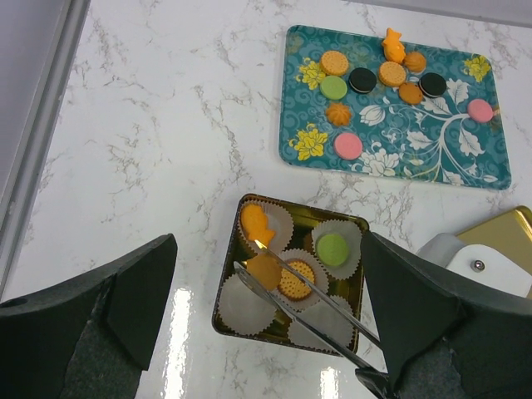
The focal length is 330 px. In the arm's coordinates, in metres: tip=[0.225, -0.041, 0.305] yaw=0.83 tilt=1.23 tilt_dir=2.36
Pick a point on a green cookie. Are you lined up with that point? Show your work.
Green cookie: pixel (331, 248)
Going straight down, the gripper lands at: (243, 289)
Error right in the image ≈ 0.118 m
Error up in the image ≈ 0.055 m
Image right, in the arm's axes = (cos(yaw), sin(yaw)) = (cos(0.83), sin(0.83)) = (0.675, 0.738)
Image up, in the arm's axes = (-sin(yaw), cos(yaw)) = (-0.738, 0.675)
Move = error right × image right + error up × image up = 0.118 × (0.675, 0.738) + 0.055 × (-0.738, 0.675) = (0.039, 0.124) m
Target = tip + move = (0.225, -0.041) + (0.039, 0.124) = (0.264, 0.083) m
Distance to move = √(0.039² + 0.124²) = 0.130 m
Lined up (within 0.02 m)? 0.130 ≥ 0.02, so no
